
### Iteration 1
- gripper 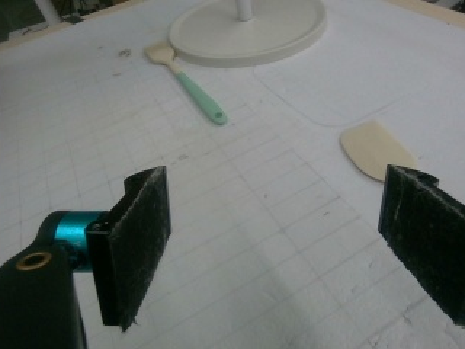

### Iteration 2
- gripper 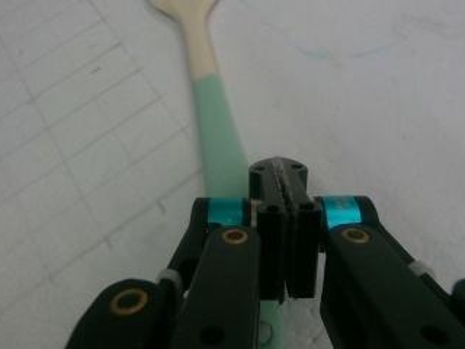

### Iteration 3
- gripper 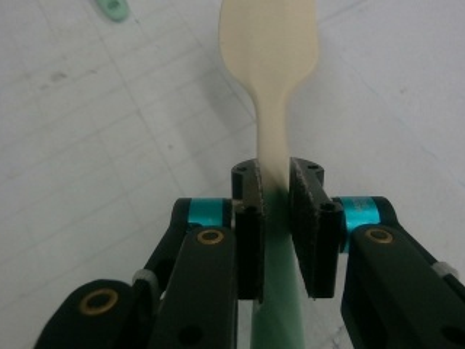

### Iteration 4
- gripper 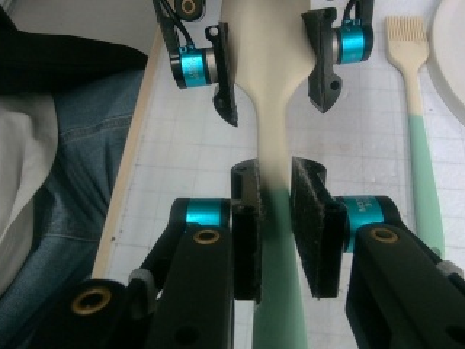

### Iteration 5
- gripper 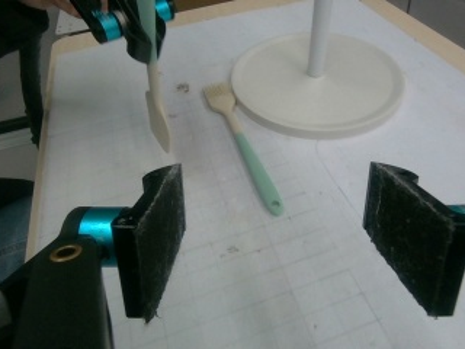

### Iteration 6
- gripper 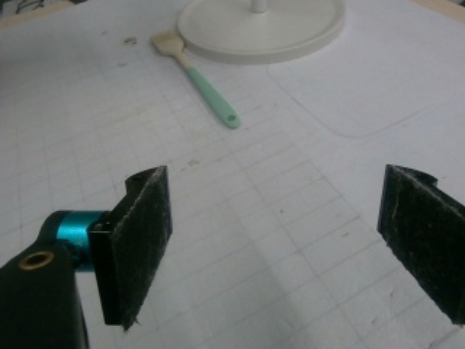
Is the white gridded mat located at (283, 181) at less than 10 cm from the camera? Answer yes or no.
no

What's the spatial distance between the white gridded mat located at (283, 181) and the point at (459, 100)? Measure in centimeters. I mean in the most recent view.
17.5 cm

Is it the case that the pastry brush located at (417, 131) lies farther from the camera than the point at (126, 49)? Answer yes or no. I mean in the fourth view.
no

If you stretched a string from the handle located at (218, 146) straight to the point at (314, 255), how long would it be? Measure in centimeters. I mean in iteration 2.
6.3 cm

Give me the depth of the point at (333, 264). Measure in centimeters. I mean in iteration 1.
18.6 cm

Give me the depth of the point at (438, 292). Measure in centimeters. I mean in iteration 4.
5.2 cm

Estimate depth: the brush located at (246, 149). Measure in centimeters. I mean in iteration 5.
32.2 cm

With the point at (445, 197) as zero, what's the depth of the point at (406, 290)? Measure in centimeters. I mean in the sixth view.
9.8 cm

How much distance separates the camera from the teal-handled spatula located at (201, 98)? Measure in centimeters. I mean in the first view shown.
31.7 cm

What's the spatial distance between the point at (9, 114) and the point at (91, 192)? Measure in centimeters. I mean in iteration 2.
6.1 cm

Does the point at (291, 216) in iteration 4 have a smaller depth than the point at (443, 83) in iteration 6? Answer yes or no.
yes

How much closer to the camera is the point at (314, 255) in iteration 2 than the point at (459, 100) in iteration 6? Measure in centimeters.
18.8 cm

